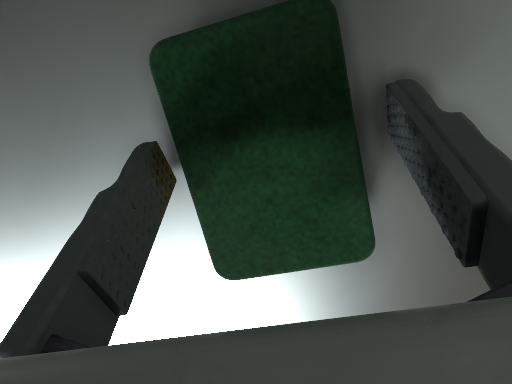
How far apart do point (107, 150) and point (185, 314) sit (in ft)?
0.32

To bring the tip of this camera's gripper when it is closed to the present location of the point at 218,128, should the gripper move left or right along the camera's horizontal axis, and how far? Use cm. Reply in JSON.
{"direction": "left", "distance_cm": 1.9}

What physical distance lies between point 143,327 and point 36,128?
0.394 ft

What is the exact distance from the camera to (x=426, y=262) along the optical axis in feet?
0.53

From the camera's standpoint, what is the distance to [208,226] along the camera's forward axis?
134 millimetres

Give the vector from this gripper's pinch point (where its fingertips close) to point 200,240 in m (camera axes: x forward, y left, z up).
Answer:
(0.029, 0.034, -0.049)

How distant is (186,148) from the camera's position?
4.92 inches

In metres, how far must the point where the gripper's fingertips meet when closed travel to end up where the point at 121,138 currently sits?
0.07

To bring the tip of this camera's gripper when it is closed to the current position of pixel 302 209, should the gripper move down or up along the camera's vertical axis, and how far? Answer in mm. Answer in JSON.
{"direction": "down", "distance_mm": 30}

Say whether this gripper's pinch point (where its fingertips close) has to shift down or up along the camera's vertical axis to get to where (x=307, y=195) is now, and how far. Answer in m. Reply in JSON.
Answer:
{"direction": "down", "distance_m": 0.025}

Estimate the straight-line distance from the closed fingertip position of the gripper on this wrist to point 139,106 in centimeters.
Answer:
6.2

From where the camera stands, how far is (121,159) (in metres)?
0.17

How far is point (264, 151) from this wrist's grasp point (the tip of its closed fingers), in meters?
0.03

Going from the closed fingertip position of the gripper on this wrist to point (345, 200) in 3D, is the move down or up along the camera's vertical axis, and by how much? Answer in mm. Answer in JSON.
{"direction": "down", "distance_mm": 27}

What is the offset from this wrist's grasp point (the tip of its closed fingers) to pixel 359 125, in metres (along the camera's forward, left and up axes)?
(0.001, -0.038, 0.004)

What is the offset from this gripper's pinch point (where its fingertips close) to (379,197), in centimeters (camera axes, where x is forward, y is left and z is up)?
(1.0, -5.0, -2.6)

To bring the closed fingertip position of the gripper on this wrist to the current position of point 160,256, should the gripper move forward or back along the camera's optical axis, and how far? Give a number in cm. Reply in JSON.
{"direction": "forward", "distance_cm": 3.5}

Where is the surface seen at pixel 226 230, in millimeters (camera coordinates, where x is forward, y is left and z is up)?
(134, 12, -15)

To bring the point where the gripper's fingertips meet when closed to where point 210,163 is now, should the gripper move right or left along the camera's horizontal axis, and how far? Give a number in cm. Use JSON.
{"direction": "left", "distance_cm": 2.3}
